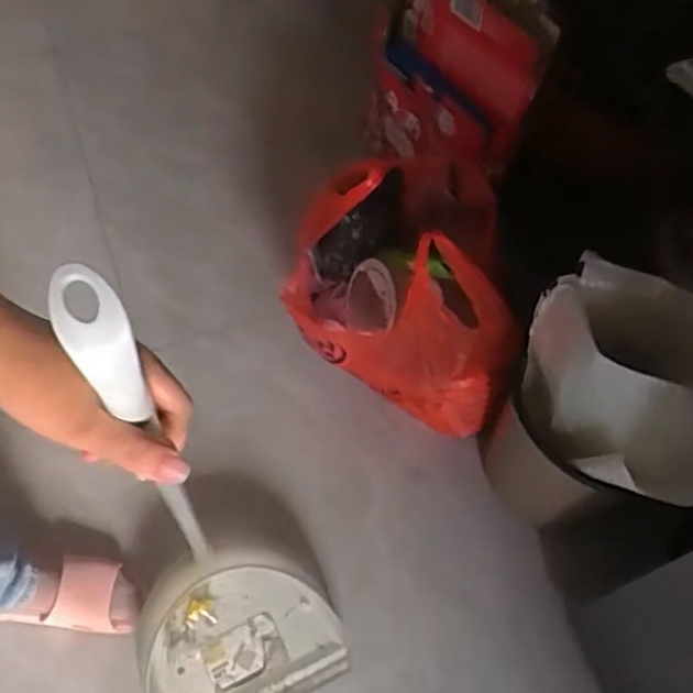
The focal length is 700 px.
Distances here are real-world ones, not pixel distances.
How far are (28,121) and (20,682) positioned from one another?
3.633 feet

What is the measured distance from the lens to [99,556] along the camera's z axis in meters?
1.004

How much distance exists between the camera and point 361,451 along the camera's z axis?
1.111 metres

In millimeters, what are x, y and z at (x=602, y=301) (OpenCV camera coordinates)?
(293, -51, 802)

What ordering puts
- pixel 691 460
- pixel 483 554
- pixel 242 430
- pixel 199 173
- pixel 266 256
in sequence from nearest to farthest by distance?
pixel 691 460 < pixel 483 554 < pixel 242 430 < pixel 266 256 < pixel 199 173

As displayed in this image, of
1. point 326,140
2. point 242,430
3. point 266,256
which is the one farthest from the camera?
point 326,140

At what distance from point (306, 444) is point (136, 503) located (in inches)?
10.67

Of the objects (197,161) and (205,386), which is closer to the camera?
(205,386)

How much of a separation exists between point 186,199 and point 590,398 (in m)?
0.930

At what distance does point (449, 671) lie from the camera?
3.089ft

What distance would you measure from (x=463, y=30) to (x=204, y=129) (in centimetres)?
67.3

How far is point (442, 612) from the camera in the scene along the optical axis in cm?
98.7

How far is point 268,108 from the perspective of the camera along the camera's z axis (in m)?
1.642

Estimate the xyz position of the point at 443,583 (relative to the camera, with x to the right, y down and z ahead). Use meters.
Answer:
(0.140, 0.341, 1.008)

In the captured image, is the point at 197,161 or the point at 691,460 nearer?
the point at 691,460

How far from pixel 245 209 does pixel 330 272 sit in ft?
1.340

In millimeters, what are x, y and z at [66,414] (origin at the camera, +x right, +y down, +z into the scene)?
(-135, 33, 338)

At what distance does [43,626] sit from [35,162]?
2.940 ft

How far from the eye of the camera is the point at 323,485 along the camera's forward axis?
109.5 cm

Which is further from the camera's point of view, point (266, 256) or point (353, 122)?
point (353, 122)

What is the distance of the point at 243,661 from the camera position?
941 millimetres

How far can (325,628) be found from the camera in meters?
0.971

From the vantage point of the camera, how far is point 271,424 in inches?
44.34
